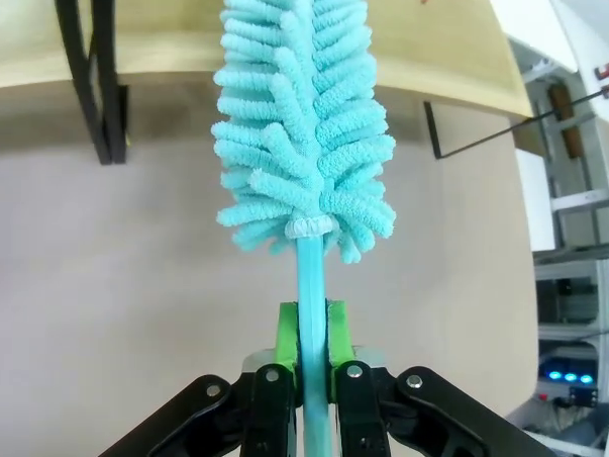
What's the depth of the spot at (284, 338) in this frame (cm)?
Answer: ~13.0 cm
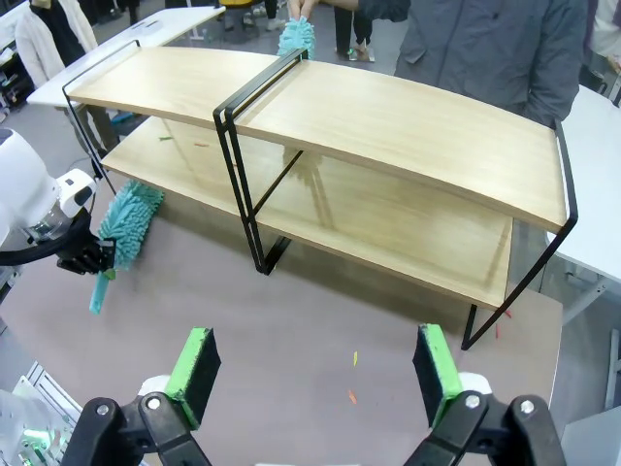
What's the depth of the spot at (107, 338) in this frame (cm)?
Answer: ~59.5 cm
